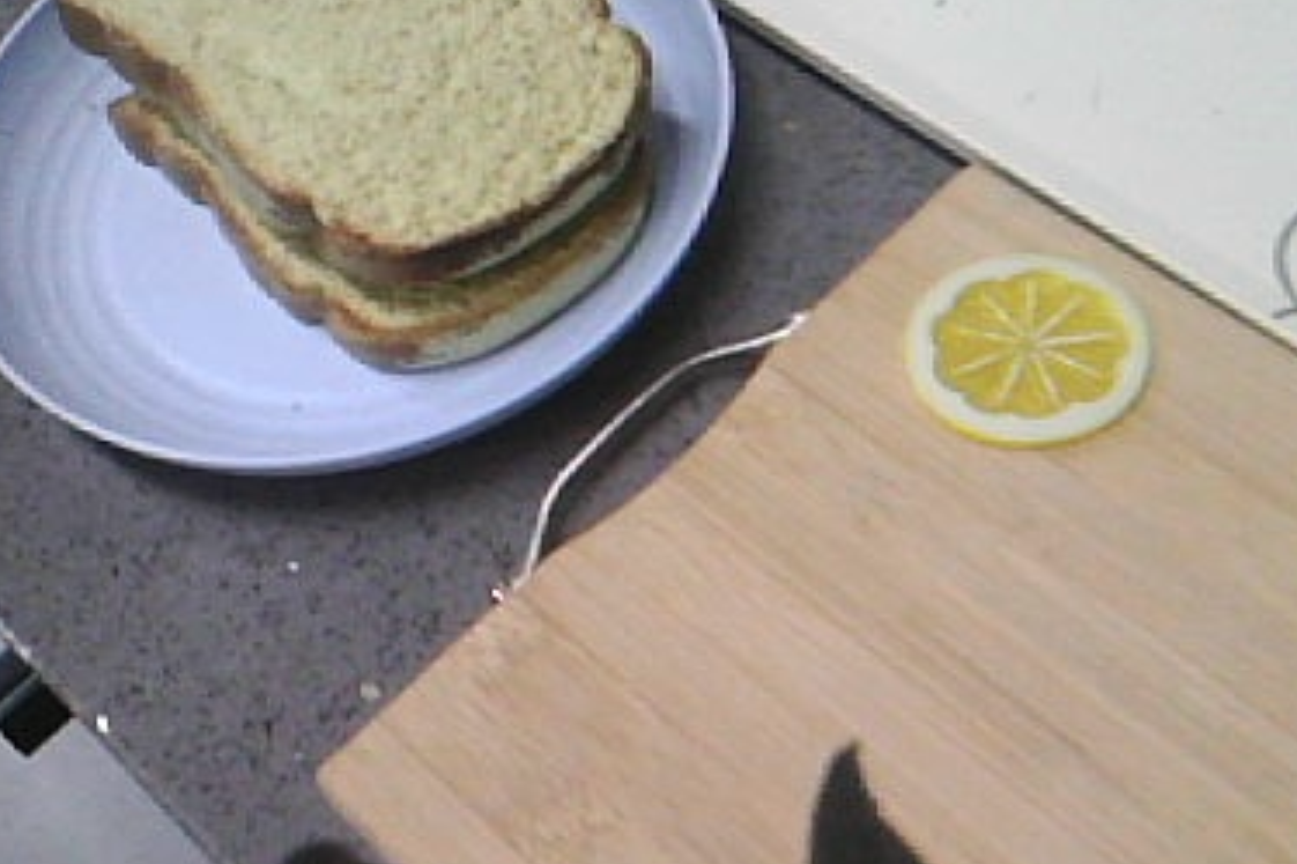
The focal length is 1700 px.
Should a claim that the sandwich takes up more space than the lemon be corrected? no
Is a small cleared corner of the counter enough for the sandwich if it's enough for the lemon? no
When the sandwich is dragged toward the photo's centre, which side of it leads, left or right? right
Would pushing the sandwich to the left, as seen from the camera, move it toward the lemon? no
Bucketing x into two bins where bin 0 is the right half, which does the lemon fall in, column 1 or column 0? column 0
